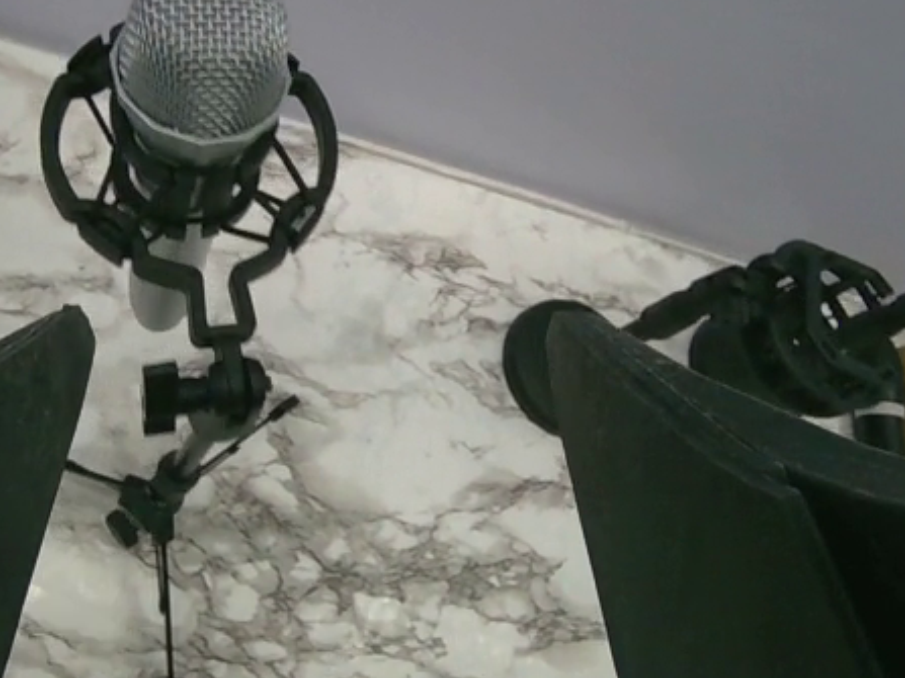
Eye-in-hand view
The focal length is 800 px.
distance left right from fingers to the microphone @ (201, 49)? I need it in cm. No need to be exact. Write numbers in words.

Left three centimetres.

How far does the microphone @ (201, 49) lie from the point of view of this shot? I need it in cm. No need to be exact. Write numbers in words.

Twenty centimetres.

